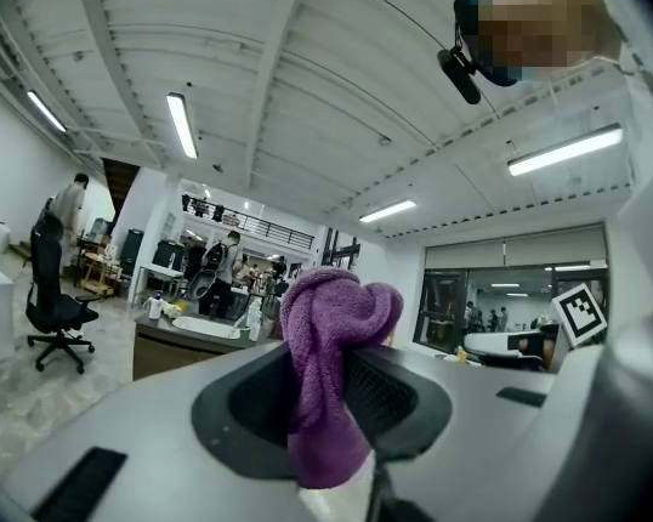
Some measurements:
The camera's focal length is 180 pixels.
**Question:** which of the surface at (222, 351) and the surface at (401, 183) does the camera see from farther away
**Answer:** the surface at (401, 183)

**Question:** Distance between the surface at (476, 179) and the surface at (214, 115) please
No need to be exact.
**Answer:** about 11 ft

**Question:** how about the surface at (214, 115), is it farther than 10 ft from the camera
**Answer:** no

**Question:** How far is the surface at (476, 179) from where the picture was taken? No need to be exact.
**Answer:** about 6 ft

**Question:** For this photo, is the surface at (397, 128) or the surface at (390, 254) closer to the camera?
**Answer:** the surface at (397, 128)

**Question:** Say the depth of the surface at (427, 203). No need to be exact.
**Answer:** about 9 ft

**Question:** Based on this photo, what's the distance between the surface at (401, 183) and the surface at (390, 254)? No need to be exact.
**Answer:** about 9 ft

